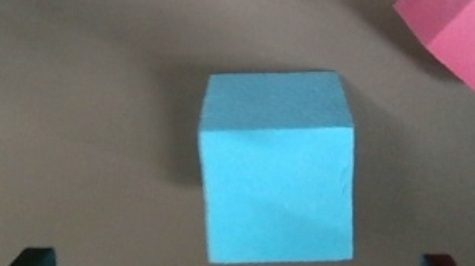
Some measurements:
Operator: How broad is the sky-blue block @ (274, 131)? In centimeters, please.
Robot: 5.7 centimetres
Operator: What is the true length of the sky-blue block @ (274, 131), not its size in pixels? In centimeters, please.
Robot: 8.0 centimetres
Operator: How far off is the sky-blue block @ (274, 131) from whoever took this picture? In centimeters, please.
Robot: 22.9 centimetres
